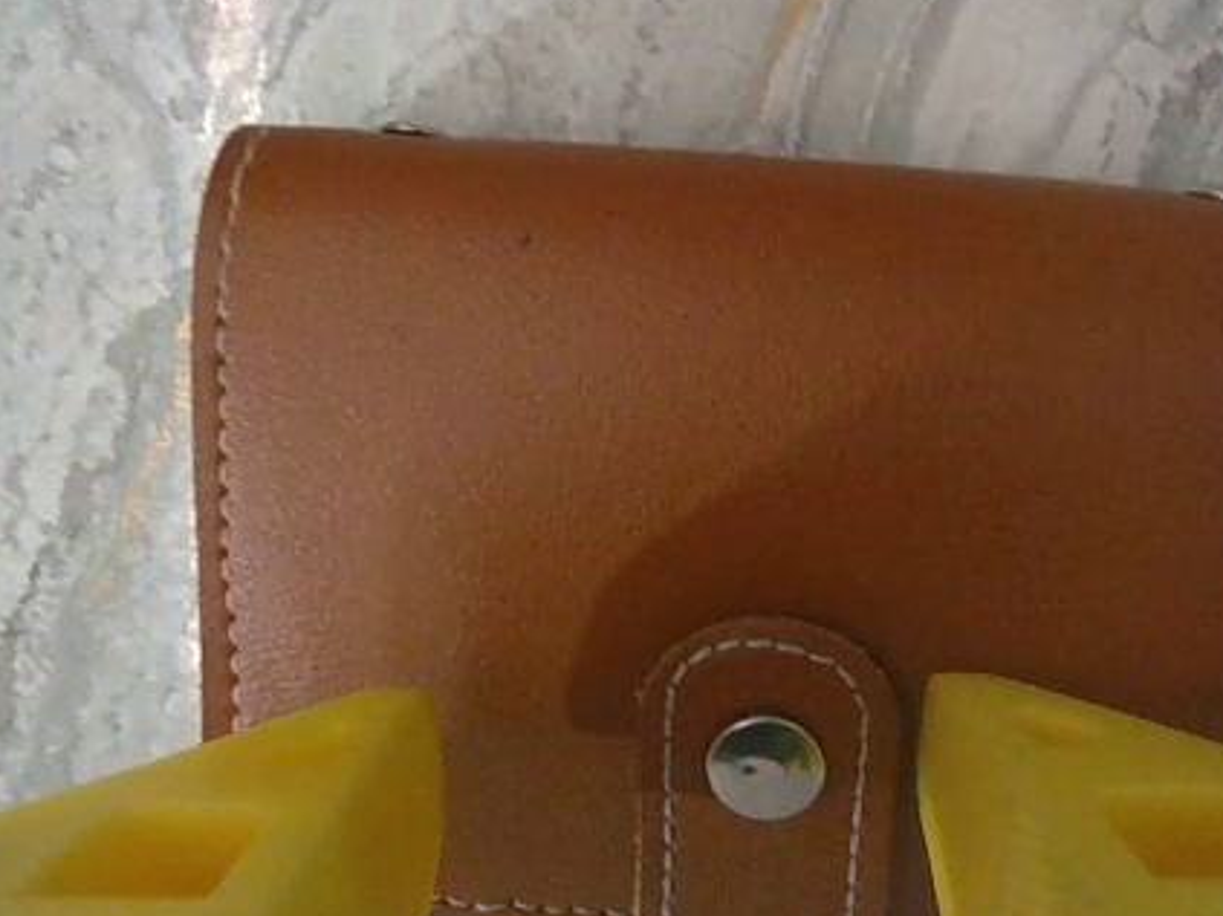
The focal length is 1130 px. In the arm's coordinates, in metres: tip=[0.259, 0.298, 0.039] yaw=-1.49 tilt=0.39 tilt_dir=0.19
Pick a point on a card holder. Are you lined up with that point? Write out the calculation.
Card holder: pixel (810, 420)
Going straight down, the gripper lands at: (681, 732)
Offset right in the image ~ 0.010 m
Offset up in the image ~ 0.027 m
Image right, in the arm's axes = (cos(yaw), sin(yaw)) = (cos(-1.49), sin(-1.49)) = (0.081, -0.997)
Image up, in the arm's axes = (-sin(yaw), cos(yaw)) = (0.997, 0.081)
Move = offset right * image right + offset up * image up = 0.010 * (0.081, -0.997) + 0.027 * (0.997, 0.081) = (0.028, -0.008) m
Target = tip + move = (0.259, 0.298) + (0.028, -0.008) = (0.287, 0.290) m
Distance to move = sqrt(0.028**2 + (-0.008)**2) = 0.029 m
Lined up (within 0.02 m)? 0.029 >= 0.02, so no
